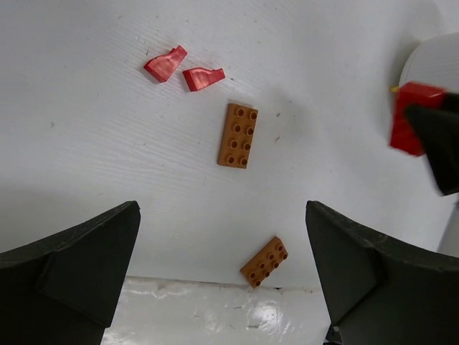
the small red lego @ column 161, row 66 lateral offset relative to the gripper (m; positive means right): -0.051
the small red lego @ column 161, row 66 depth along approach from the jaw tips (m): 0.132
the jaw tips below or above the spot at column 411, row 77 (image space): below
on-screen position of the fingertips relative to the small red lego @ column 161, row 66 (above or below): below
